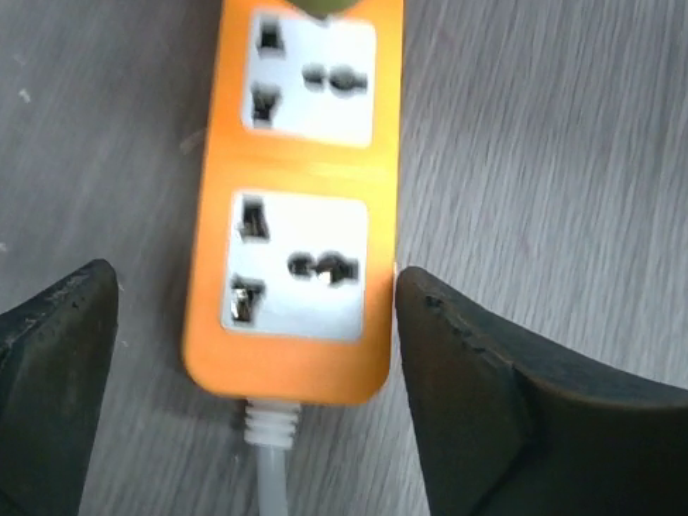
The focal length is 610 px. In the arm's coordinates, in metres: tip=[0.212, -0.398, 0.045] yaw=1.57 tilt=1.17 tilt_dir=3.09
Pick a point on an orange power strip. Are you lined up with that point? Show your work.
Orange power strip: at (296, 234)
Going straight down, the gripper lands at: (254, 277)
Offset right in the image ~ 0.009 m
Offset up in the image ~ 0.009 m
Image right, in the arm's axes = (cos(yaw), sin(yaw)) = (cos(1.57), sin(1.57)) = (0.001, 1.000)
Image up, in the arm's axes = (-sin(yaw), cos(yaw)) = (-1.000, 0.001)
Move = offset right * image right + offset up * image up = 0.009 * (0.001, 1.000) + 0.009 * (-1.000, 0.001) = (-0.009, 0.009) m
New position = tip + move = (0.212, -0.398) + (-0.009, 0.009) = (0.203, -0.389) m
Length of the move = sqrt((-0.009)**2 + 0.009**2) = 0.013 m
Lined up (within 0.02 m)? 0.013 < 0.02, so yes
